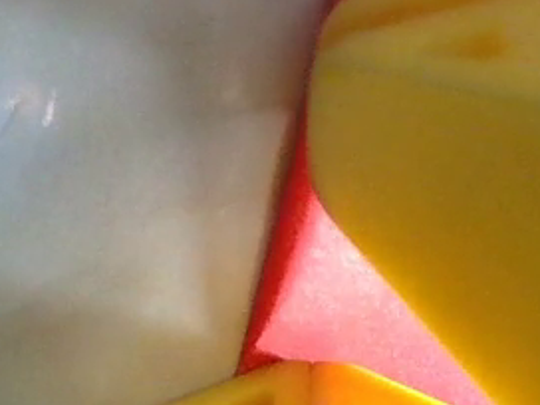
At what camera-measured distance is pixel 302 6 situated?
7.2cm

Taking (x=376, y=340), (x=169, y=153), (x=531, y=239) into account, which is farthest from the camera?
(x=376, y=340)

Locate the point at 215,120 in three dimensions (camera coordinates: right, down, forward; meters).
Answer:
(-0.005, -0.008, 0.071)

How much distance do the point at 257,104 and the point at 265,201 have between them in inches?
0.44

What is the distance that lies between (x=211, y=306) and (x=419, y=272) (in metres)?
0.03

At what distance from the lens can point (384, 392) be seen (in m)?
0.08

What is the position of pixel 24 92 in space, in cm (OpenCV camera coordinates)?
(-1.8, -0.8, 5.7)

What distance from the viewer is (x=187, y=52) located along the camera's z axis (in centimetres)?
6.5

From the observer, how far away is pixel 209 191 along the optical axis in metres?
0.07

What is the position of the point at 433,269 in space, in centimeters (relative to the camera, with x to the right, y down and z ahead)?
(1.2, 0.5, 5.9)

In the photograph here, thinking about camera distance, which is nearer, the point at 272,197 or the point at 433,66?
the point at 433,66

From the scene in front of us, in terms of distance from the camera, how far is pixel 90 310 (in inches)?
2.77

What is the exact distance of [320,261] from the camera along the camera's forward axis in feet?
0.28

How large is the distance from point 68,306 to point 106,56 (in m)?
0.02

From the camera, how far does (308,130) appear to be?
69mm

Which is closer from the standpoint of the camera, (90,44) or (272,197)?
(90,44)

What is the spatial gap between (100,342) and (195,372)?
1.4cm

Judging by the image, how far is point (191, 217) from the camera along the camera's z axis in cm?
7.4

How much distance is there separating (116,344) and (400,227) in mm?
30

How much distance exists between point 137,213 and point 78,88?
0.01m

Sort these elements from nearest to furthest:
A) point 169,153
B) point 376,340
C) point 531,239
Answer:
point 531,239 < point 169,153 < point 376,340

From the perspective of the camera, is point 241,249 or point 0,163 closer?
point 0,163

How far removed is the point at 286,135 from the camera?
0.08 metres
